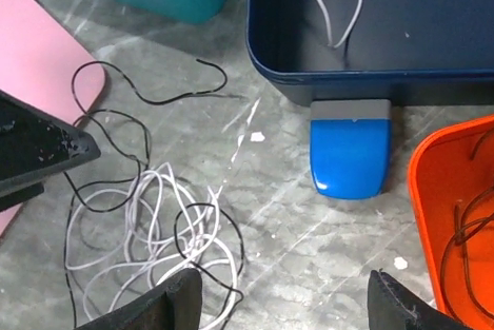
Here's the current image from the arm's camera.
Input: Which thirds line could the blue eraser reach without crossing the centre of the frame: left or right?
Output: Right
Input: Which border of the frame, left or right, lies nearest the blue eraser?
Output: Right
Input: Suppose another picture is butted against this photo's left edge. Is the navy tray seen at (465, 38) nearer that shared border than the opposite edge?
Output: No
